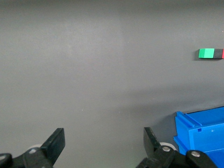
how far is the blue bin at pixel (199,129) in front of gripper along the direction its pointing
(Unit: centimetres)
26.5 centimeters from the fingertips.
The blue bin at pixel (199,129) left of the gripper?
no
